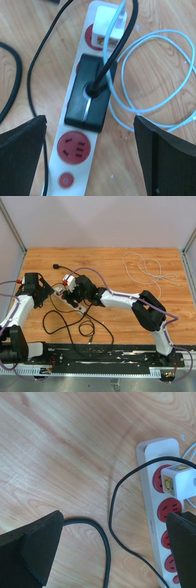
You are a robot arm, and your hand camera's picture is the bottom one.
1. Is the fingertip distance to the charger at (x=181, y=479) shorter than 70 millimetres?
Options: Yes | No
No
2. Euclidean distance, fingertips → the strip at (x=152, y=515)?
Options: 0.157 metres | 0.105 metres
0.105 metres
